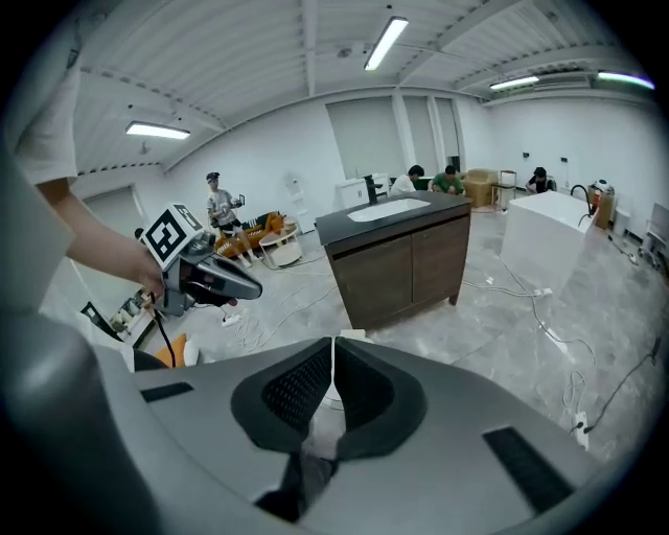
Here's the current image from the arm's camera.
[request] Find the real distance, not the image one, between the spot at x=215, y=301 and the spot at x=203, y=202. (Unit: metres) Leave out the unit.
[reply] 4.29
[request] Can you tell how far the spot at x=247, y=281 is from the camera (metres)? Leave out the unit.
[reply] 0.23
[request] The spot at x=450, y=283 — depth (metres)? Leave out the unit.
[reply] 0.86
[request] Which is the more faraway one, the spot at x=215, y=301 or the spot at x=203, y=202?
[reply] spot at x=203, y=202
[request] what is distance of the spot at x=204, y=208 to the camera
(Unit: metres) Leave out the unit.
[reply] 3.05
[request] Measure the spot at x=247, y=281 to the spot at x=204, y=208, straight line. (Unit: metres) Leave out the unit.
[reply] 4.33
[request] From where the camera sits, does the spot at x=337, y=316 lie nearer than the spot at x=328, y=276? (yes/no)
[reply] yes
